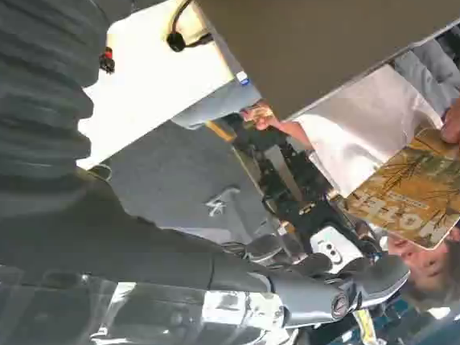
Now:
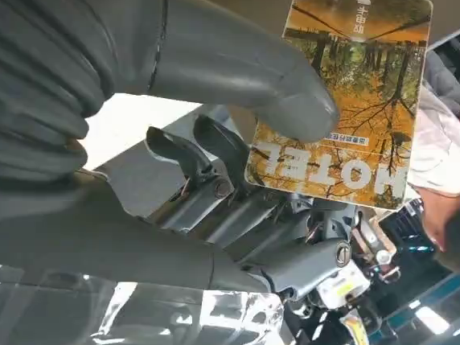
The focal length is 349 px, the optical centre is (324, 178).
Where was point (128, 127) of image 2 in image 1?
[144, 113]
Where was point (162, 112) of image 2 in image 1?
[177, 99]
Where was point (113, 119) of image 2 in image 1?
[131, 105]
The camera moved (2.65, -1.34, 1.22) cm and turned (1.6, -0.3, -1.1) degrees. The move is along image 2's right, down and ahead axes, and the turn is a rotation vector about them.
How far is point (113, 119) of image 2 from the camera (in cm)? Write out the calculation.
Same point in image 1: (131, 105)
Lens distortion: small
Without the rotation = (131, 105) rotated by (-1.6, 0.3, 1.1) degrees = (136, 112)
Shift in x = 136 - 113 = 23 px
Pixels from centre = 136 - 324 = -188 px
Depth = (focal length * move right - pixels from centre * move ahead) / shift = (349 * 2.65 - (-188) * 1.22) / 23 = (924.85 - (-229.36)) / 23 = 1154.21 / 23 = 50.2 cm
